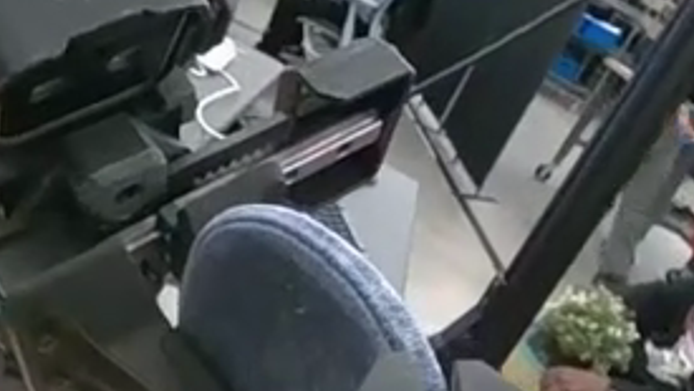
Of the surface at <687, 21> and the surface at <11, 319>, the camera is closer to the surface at <11, 319>.
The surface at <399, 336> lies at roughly 10.8cm from the camera.
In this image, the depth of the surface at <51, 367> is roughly 18.3cm.
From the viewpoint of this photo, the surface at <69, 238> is 19.0cm away.
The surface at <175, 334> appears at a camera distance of 17.7cm.
